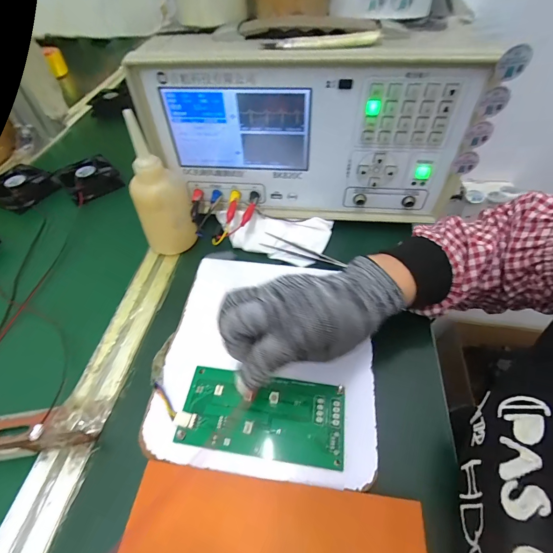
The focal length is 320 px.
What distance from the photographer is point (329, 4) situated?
333 millimetres

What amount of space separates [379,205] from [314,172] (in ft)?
0.31

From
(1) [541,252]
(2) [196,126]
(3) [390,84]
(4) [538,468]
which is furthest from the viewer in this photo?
(2) [196,126]

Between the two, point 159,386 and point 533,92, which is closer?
point 159,386

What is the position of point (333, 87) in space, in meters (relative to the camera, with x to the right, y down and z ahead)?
(0.054, -0.182, 0.312)

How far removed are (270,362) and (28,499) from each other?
22.5cm

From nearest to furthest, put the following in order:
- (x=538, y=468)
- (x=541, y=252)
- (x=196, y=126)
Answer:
(x=538, y=468) → (x=541, y=252) → (x=196, y=126)

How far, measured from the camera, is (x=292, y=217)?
428 millimetres

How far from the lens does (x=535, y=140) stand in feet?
1.59

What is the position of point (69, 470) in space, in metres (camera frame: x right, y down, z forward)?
(-0.169, 0.160, 0.263)

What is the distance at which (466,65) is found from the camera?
0.924 feet

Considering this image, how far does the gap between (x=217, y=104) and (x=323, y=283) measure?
0.23m

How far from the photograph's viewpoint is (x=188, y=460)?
25.1cm

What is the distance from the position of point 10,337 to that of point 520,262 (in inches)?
24.07

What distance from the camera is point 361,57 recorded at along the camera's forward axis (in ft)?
0.93

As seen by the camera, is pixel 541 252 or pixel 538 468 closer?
pixel 538 468

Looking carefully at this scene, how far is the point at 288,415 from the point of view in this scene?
268 millimetres

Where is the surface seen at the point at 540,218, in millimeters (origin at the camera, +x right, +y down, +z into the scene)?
(228, -50, 280)

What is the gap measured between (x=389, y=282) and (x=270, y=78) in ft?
0.73

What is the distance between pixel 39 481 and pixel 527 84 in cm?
65.7

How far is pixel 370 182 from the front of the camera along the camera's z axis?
386mm

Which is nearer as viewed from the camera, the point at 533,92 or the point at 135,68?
the point at 135,68

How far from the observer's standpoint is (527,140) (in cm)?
48.5
